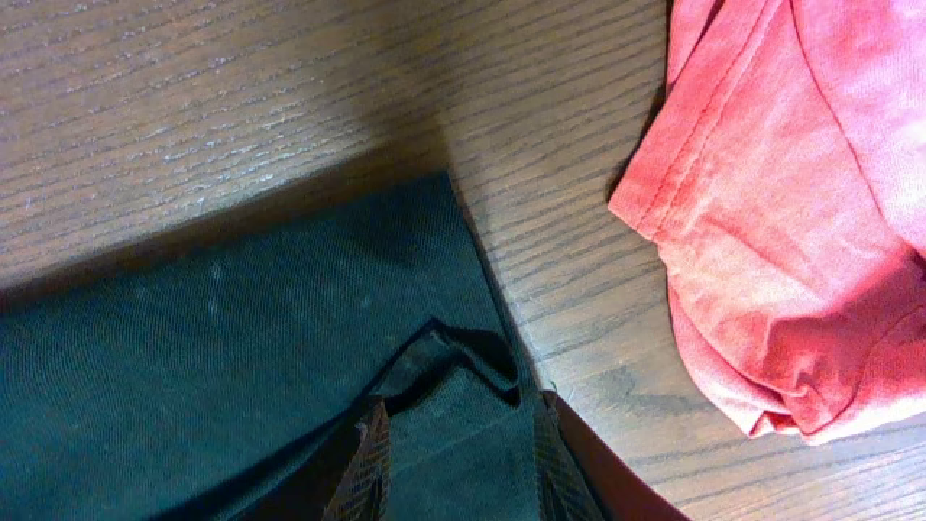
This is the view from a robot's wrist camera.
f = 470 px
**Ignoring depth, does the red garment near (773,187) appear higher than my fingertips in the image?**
yes

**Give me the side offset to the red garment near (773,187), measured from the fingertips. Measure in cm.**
11.0 cm to the right

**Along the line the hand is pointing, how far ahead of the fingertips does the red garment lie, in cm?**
8.8 cm

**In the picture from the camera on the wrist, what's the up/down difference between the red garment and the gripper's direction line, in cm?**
2.6 cm up

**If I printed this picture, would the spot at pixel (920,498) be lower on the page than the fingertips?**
yes

